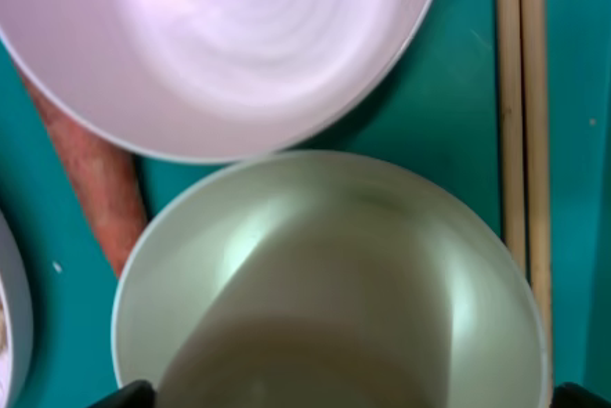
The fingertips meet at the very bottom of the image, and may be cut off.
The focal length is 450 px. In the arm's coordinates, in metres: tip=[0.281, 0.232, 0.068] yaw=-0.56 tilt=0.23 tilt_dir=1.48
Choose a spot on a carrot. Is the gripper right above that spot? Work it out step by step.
Carrot: pixel (100, 169)
Spot straight below the gripper: (351, 406)
Gap right in the image ≈ -0.091 m
Gap up in the image ≈ 0.045 m
Image right, in the arm's axes = (cos(yaw), sin(yaw)) = (cos(-0.56), sin(-0.56)) = (0.847, -0.531)
Image up, in the arm's axes = (-sin(yaw), cos(yaw)) = (0.531, 0.847)
Move = gap right × image right + gap up × image up = -0.091 × (0.847, -0.531) + 0.045 × (0.531, 0.847) = (-0.053, 0.086) m
Goal = tip + move = (0.281, 0.232) + (-0.053, 0.086) = (0.228, 0.318) m
Distance to move = √((-0.053)² + 0.086²) = 0.101 m
Lined up (within 0.02 m)? 0.101 ≥ 0.02, so no
